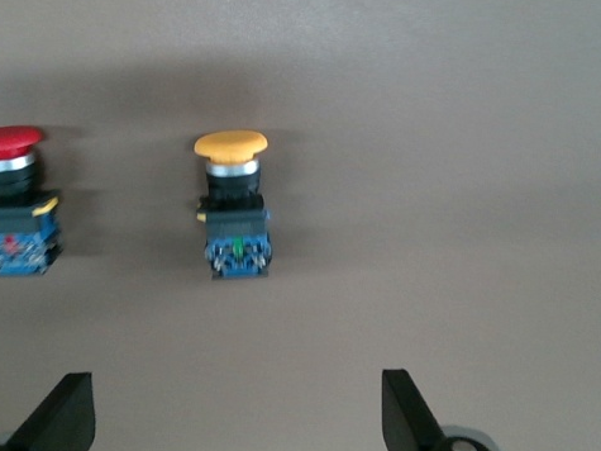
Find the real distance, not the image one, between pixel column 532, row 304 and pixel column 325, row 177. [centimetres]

~17.0cm

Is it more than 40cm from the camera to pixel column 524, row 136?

no

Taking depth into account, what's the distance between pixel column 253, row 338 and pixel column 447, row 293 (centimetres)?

~13.2cm

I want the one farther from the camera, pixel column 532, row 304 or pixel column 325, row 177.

pixel column 532, row 304

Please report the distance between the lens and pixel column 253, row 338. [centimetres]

~32.7cm

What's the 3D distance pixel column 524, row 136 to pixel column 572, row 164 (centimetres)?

~3.8cm

